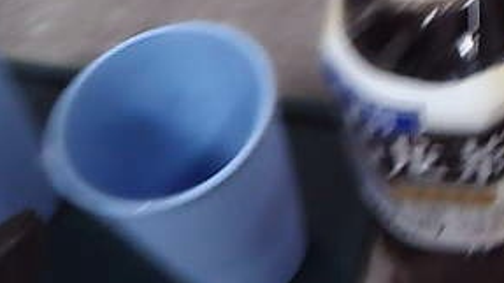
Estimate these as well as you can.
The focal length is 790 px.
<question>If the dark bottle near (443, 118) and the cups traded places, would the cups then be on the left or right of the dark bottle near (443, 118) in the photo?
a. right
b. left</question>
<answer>a</answer>
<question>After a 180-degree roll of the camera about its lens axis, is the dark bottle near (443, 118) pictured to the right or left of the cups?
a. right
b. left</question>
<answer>b</answer>
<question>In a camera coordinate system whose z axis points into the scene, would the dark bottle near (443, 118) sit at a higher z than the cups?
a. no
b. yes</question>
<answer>a</answer>
